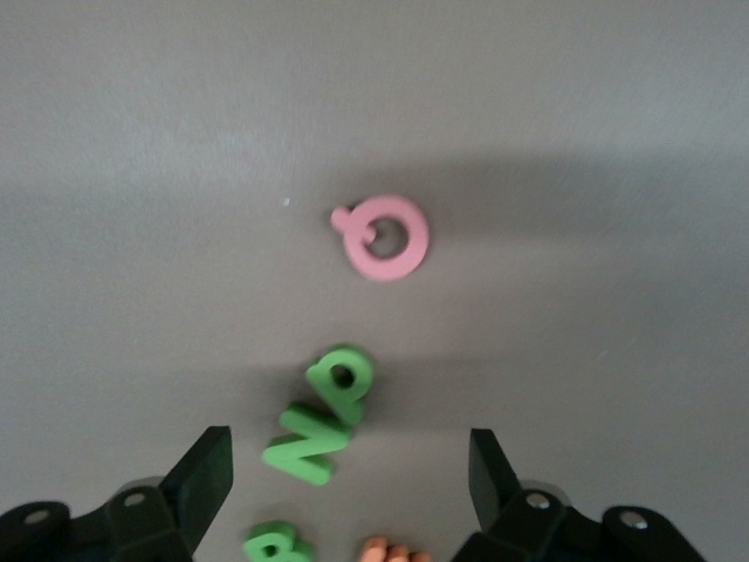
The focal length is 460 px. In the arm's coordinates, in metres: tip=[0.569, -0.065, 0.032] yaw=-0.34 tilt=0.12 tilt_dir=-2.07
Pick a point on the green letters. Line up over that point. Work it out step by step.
Green letters: at (327, 440)
Spot straight below the gripper: (355, 414)
Offset right in the picture ≈ -0.013 m
Offset up in the picture ≈ -0.012 m
Picture right, in the arm's axes = (cos(yaw), sin(yaw)) = (cos(-0.34), sin(-0.34)) = (0.943, -0.333)
Picture up, in the arm's axes = (-sin(yaw), cos(yaw)) = (0.333, 0.943)
Move = offset right · picture right + offset up · picture up = -0.013 · (0.943, -0.333) + (-0.012) · (0.333, 0.943) = (-0.016, -0.007) m
Target = tip + move = (0.569, -0.065) + (-0.016, -0.007) = (0.553, -0.072) m
Distance to move = √((-0.016)² + (-0.007)²) = 0.017 m
Lined up before the move (within 0.02 m)? 0.017 < 0.02, so yes
